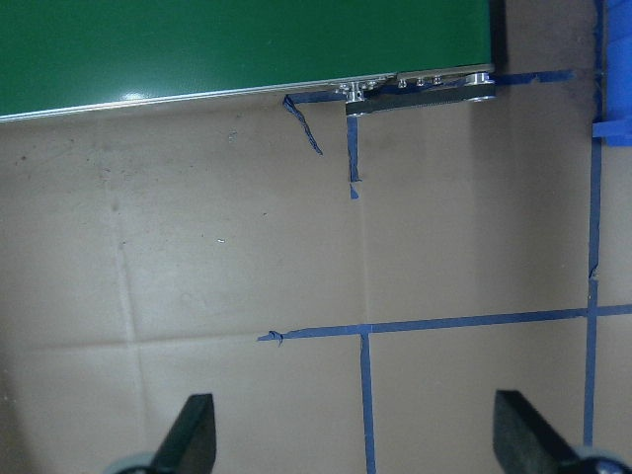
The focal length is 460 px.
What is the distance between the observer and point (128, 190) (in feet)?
1.521

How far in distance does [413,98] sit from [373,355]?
268 mm

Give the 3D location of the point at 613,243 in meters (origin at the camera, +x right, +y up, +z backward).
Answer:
(0.303, -0.007, -0.469)

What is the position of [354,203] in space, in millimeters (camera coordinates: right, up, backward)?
(36, 34, -464)

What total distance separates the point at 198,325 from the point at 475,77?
1.175 feet

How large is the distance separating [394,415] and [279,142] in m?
0.318

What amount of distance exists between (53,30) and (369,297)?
37.3cm

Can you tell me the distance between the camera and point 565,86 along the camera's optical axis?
0.442 m

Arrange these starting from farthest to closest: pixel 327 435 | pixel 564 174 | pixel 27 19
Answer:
pixel 327 435, pixel 564 174, pixel 27 19

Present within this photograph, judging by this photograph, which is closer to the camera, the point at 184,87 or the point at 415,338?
the point at 184,87

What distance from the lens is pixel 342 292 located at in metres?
0.481

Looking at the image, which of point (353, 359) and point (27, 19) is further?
point (353, 359)

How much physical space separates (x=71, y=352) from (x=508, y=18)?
1.832 feet

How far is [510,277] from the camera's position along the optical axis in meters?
0.476

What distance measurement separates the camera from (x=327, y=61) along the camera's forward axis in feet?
1.223

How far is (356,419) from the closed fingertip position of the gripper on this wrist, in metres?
0.376

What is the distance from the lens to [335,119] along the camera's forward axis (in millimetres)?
450

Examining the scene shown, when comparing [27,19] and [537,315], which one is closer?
[27,19]

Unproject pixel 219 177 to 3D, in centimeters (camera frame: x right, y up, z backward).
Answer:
(-9.9, 6.0, -46.1)

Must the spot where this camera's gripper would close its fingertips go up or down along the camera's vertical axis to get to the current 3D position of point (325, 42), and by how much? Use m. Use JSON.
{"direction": "up", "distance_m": 0.214}

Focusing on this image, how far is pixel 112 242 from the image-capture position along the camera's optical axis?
1.553 ft

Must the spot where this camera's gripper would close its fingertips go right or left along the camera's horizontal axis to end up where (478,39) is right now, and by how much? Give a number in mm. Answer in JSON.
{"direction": "right", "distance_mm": 117}

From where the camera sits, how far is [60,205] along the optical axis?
46.7 cm

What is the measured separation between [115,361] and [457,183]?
0.408 meters

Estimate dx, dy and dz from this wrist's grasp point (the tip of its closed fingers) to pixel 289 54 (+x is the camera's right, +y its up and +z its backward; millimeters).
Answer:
(-35, 206, -213)

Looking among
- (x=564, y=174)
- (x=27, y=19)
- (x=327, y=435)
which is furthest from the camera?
(x=327, y=435)

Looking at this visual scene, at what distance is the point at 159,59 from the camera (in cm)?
37.4
